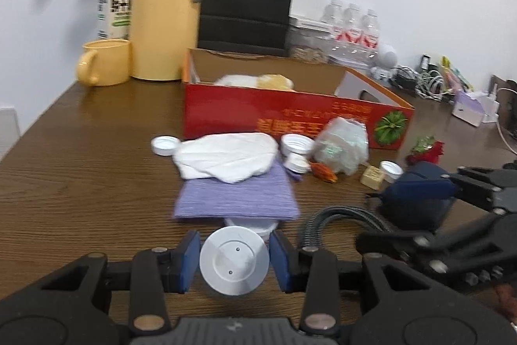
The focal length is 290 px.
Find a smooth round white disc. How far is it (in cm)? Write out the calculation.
Position in the image: (234, 263)
Opposite edges: (234, 225), (234, 296)
Size in pixels = 296 - 225 = 71 px
Real size ≈ 3.5 cm
Distance from the camera = focal length * real size / size in pixels = 290 * 3.5 / 71 = 14.3 cm
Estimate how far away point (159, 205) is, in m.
0.245
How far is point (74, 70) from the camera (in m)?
0.720
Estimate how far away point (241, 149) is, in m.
0.303
